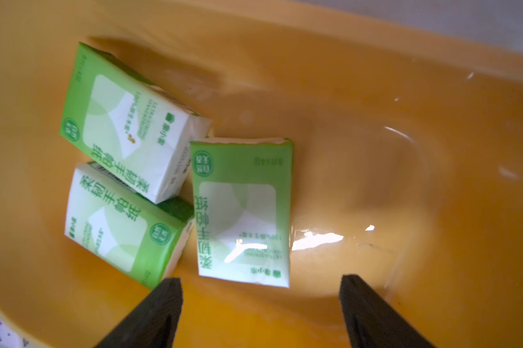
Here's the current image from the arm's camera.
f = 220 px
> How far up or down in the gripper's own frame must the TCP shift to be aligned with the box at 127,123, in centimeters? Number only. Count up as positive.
5.8
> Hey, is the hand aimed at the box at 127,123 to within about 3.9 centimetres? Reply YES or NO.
NO
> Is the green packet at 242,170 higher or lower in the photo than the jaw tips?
higher
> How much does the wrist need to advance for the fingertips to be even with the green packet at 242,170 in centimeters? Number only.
3.3
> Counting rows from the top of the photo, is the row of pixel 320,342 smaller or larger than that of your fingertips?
larger
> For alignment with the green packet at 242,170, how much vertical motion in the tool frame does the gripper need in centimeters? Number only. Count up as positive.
4.1
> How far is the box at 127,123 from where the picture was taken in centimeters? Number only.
11.5
